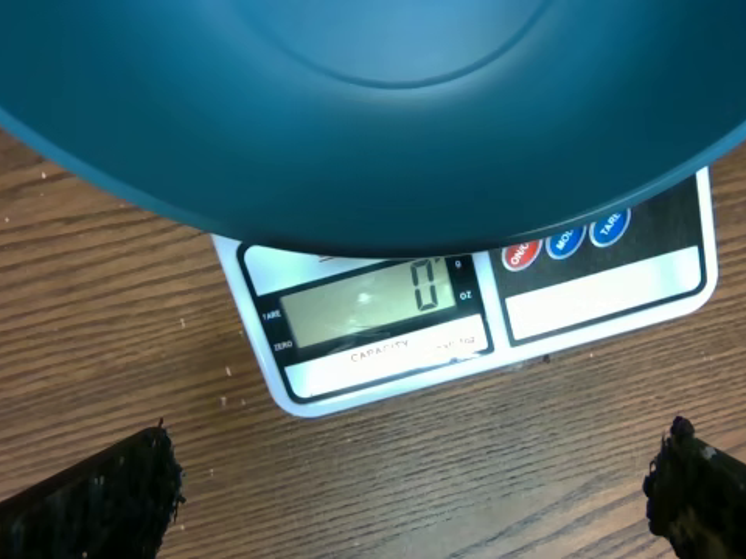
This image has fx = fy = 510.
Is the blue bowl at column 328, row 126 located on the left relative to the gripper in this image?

Yes

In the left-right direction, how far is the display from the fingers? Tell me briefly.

Just about 7 millimeters to the left.

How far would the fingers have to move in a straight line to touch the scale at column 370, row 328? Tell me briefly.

The fingertips are 69 millimeters from the scale.

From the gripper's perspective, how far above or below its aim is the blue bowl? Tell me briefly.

Move 51 millimeters up.

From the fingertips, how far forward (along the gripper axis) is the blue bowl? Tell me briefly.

Estimated 63 millimeters.

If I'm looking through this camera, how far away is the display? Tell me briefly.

The camera is 158 millimeters from the display.

